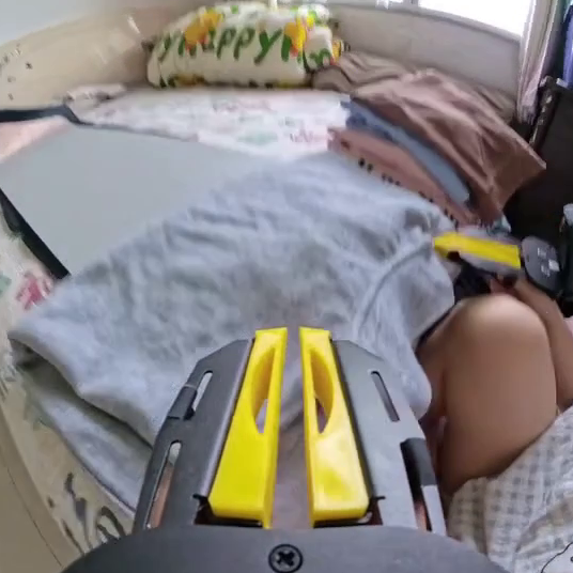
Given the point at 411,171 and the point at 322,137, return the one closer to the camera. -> The point at 411,171.
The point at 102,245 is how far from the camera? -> 38.5 cm.
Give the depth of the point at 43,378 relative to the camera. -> 24.5 cm.
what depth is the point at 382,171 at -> 59.8 cm.
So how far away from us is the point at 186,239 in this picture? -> 34.7 cm.
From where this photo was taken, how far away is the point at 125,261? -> 32.5 cm.
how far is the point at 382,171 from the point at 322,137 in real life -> 25.5 cm.
